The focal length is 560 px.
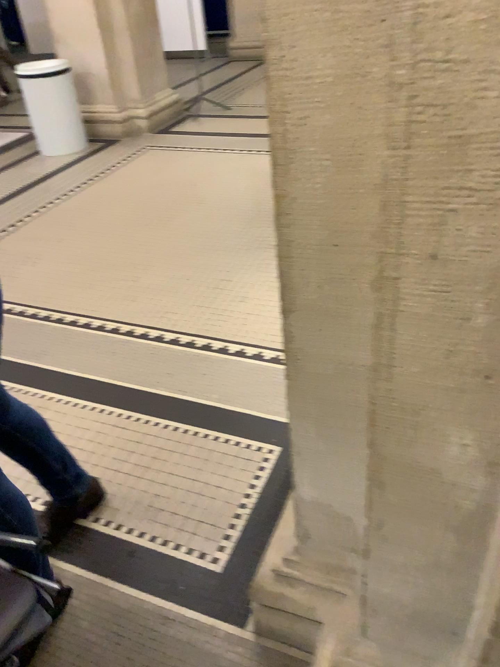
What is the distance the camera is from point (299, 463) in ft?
3.54

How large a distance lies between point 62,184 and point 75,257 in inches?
54.6

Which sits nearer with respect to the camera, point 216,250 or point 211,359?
point 211,359

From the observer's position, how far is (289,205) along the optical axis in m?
0.77

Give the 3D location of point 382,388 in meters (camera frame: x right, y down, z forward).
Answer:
(0.17, 0.07, 0.70)

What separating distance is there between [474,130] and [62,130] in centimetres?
498

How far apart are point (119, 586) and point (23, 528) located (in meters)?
0.55

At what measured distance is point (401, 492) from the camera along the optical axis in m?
0.80

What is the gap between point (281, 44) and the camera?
67cm

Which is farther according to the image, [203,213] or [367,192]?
[203,213]

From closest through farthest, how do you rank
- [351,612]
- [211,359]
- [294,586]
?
[351,612], [294,586], [211,359]

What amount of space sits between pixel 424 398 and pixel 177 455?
1.32m

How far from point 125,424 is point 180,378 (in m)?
0.31

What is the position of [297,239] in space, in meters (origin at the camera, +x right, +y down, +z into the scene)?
(0.07, -0.13, 0.80)

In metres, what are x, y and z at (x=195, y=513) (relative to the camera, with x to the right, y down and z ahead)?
(-0.17, 0.55, 1.68)

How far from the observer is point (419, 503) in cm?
80

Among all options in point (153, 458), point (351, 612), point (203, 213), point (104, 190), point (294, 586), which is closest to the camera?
point (351, 612)

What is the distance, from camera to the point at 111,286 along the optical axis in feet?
9.53

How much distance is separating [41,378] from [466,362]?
1.99 meters

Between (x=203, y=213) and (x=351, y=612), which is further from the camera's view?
(x=203, y=213)

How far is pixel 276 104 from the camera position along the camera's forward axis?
28.1 inches

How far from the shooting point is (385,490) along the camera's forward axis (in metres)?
0.81

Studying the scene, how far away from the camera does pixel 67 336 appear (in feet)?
8.39
